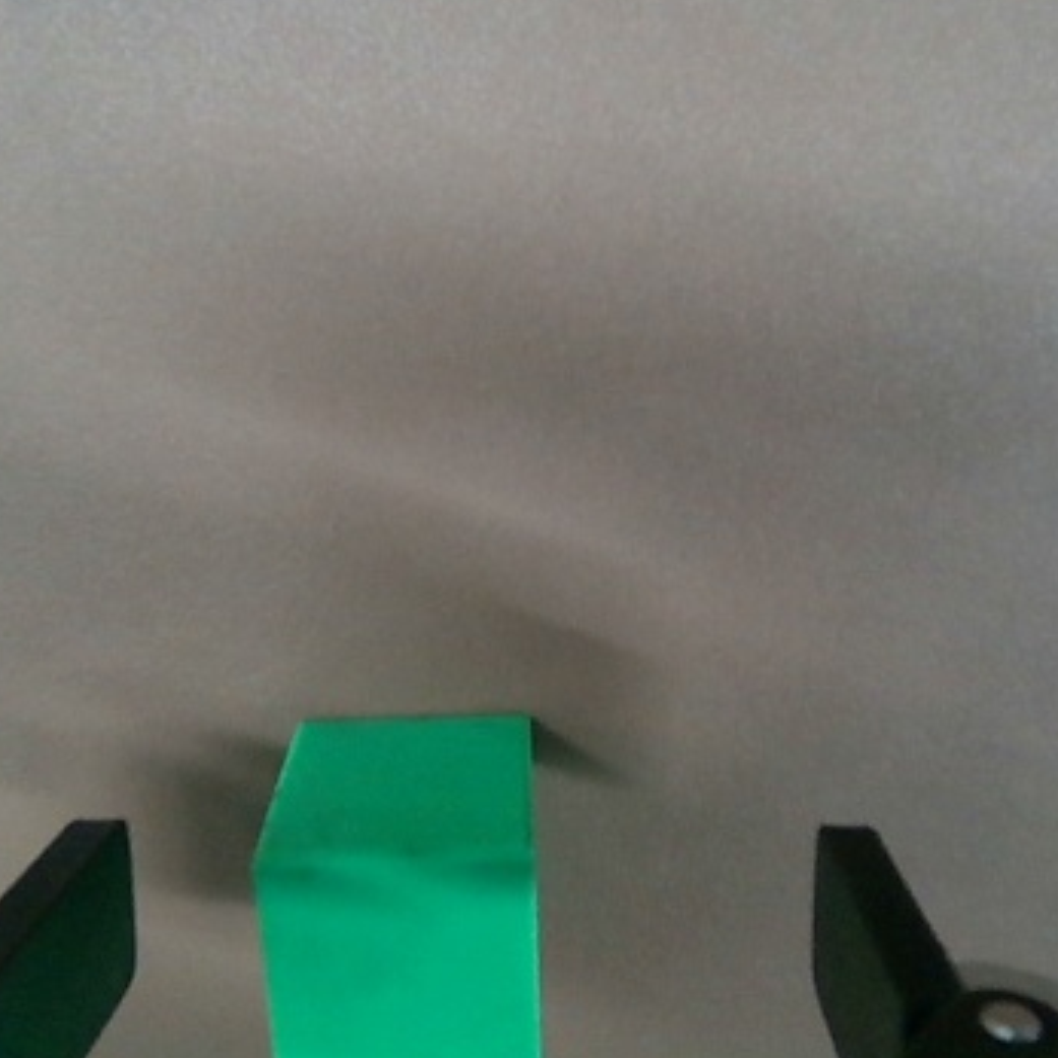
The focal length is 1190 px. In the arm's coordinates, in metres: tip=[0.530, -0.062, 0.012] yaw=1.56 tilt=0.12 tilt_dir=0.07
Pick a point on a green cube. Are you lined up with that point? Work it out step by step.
Green cube: pixel (403, 894)
Where the gripper would land: (474, 901)
Offset right in the picture ≈ -0.006 m
Offset up in the picture ≈ 0.018 m
Picture right, in the arm's axes = (cos(yaw), sin(yaw)) = (cos(1.56), sin(1.56)) = (0.011, 1.000)
Picture up, in the arm's axes = (-sin(yaw), cos(yaw)) = (-1.000, 0.011)
Move = offset right × picture right + offset up × picture up = -0.006 × (0.011, 1.000) + 0.018 × (-1.000, 0.011) = (-0.018, -0.006) m
Target = tip + move = (0.530, -0.062) + (-0.018, -0.006) = (0.512, -0.068) m
Length of the move = √((-0.018)² + (-0.006)²) = 0.019 m
Lined up (within 0.02 m)? 0.019 < 0.02, so yes
